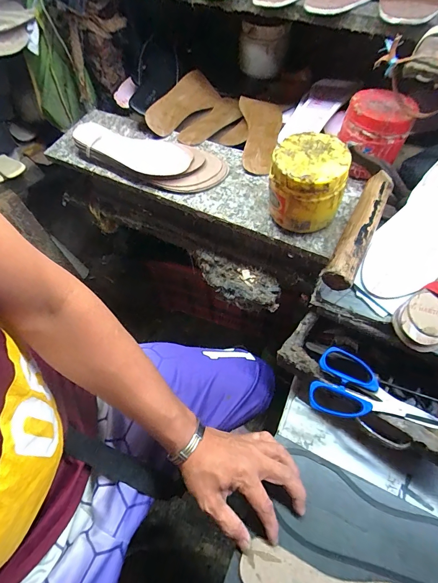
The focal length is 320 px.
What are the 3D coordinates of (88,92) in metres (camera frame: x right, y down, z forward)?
(-0.269, -0.411, 0.654)

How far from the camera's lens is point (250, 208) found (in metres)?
0.486

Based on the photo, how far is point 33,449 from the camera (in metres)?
0.327

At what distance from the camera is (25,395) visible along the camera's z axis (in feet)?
1.029

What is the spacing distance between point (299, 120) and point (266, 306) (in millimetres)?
381

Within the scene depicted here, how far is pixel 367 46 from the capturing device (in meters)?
0.466

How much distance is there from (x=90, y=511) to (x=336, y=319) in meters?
0.434

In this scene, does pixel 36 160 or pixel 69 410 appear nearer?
pixel 69 410

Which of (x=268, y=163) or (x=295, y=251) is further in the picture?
(x=268, y=163)

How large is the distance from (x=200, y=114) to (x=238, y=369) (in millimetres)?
493

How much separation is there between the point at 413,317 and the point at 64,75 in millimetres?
753

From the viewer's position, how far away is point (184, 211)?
0.517 m

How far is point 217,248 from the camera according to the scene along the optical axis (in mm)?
535

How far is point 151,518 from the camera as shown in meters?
0.796

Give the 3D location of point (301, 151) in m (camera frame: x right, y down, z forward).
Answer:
(0.102, -0.172, 0.390)

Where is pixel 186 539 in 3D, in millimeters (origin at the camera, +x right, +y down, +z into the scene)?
(-80, 602, 770)

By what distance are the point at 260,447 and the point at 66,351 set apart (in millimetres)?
270

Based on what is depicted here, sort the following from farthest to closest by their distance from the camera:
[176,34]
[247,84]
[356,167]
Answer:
[247,84]
[176,34]
[356,167]

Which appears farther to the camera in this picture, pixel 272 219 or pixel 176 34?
pixel 176 34

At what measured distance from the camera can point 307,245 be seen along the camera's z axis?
0.437 metres

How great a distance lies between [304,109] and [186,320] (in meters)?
0.721

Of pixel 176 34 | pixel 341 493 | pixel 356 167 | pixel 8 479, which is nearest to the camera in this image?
pixel 8 479

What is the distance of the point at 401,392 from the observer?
1.398 feet
